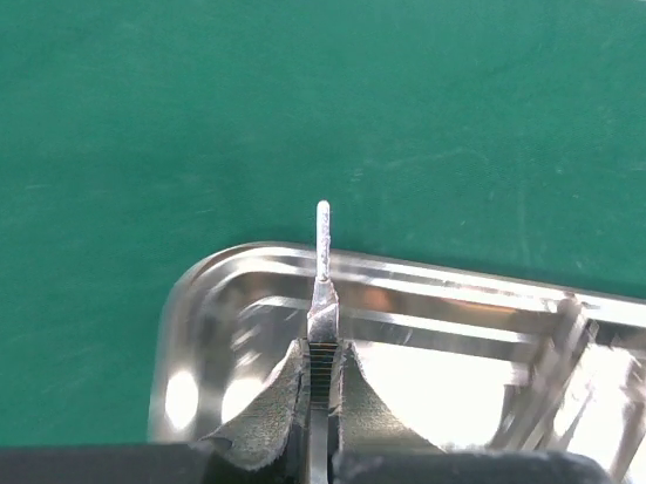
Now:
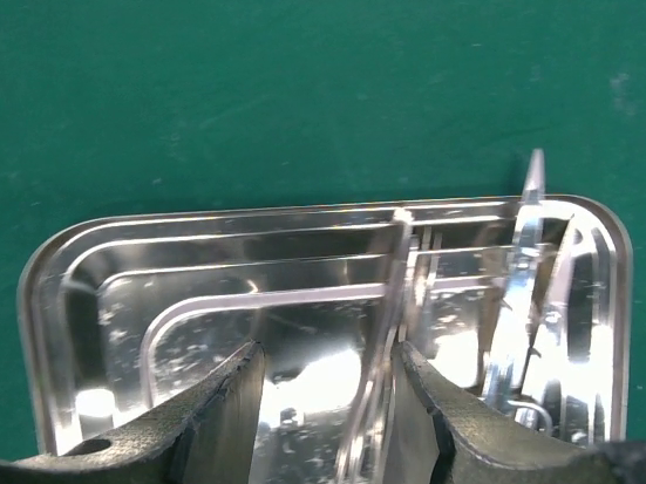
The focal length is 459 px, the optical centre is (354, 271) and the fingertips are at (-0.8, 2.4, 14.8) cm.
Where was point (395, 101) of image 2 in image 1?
[592, 181]
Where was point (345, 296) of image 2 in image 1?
[489, 376]
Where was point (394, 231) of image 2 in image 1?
[559, 319]
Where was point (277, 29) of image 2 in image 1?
[489, 84]
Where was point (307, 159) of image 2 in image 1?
[485, 224]
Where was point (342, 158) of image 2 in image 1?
[522, 230]
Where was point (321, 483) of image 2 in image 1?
out of view
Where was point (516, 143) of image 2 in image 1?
out of view
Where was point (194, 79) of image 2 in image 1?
[392, 117]
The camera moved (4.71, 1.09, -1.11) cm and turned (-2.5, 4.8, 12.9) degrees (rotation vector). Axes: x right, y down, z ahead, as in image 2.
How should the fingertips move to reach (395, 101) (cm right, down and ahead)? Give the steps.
Match in image 1: (592, 181)
Lens distortion: small
Without the rotation = (592, 181) rotated by (2.5, -4.8, -12.9) degrees = (521, 118)
Shift in x = 521 - 395 = 126 px
Pixels from centre = 521 - 354 = 167 px
Depth = (focal length × move right - pixels from centre × move ahead) / shift = (459 × 4.71 - 167 × (-1.11)) / 126 = (2161.89 - (-185.37)) / 126 = 2347.26 / 126 = 18.6 cm
Right of the camera = (x - centre x) × depth / focal length = (395 - 354) × 18.6 / 459 = 1.7 cm
Down from the camera = (y - centre y) × depth / focal length = (101 - 271) × 18.6 / 459 = -6.9 cm
From the fingertips = (right, down, depth) - fingertips = (1.7, -6.9, 18.6) - (-0.8, 2.4, 14.8) = (2.5, -9.3, 3.8) cm
Would closing now pinch that exact spot? no
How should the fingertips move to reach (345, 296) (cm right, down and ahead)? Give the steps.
Match in image 1: (489, 376)
Lens distortion: small
Without the rotation = (489, 376) rotated by (2.5, -4.8, -12.9) degrees = (465, 326)
Shift in x = 465 - 345 = 120 px
Pixels from centre = 465 - 354 = 111 px
Depth = (focal length × move right - pixels from centre × move ahead) / shift = (459 × 4.71 - 111 × (-1.11)) / 120 = (2161.89 - (-123.21)) / 120 = 2285.1 / 120 = 19.0 cm
Right of the camera = (x - centre x) × depth / focal length = (345 - 354) × 19.0 / 459 = -0.4 cm
Down from the camera = (y - centre y) × depth / focal length = (296 - 271) × 19.0 / 459 = 1.0 cm
From the fingertips = (right, down, depth) - fingertips = (-0.4, 1.0, 19.0) - (-0.8, 2.4, 14.8) = (0.4, -1.4, 4.2) cm
Would closing now pinch that exact spot? no
